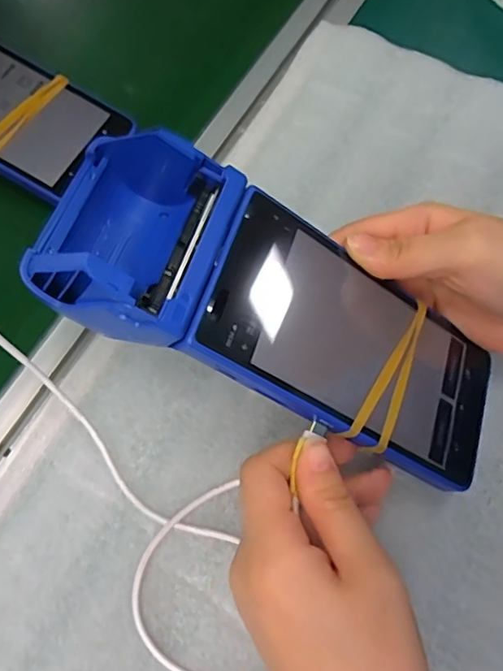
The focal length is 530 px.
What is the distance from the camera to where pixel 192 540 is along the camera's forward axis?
271 millimetres

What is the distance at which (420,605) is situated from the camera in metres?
0.263

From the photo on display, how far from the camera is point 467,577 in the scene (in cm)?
27.0

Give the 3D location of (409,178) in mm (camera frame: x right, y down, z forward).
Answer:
(104, -104, 357)

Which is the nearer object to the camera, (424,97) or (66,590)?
(66,590)

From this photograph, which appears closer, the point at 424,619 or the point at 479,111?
the point at 424,619

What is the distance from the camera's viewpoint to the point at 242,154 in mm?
362

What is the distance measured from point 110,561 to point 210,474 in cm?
6.4

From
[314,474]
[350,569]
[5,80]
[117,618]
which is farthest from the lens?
[5,80]

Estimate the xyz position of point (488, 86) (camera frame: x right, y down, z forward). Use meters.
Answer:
(0.168, -0.177, 0.383)

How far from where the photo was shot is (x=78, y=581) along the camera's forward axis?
262 millimetres

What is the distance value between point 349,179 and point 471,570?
0.789 ft

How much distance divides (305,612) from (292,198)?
0.818 feet

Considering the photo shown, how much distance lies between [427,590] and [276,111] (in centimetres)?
30.8

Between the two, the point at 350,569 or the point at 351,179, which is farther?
the point at 351,179

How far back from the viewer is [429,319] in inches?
10.85

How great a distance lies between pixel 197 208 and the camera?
0.231m

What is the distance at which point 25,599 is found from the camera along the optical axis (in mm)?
257

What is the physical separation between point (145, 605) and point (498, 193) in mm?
326

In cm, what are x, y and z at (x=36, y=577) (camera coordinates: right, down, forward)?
(-10.6, 11.9, 26.0)

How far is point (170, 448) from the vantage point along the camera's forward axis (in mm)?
289

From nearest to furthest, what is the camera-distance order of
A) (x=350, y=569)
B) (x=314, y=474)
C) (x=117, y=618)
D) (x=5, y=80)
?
(x=350, y=569) < (x=314, y=474) < (x=117, y=618) < (x=5, y=80)

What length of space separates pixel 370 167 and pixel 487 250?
5.93 inches
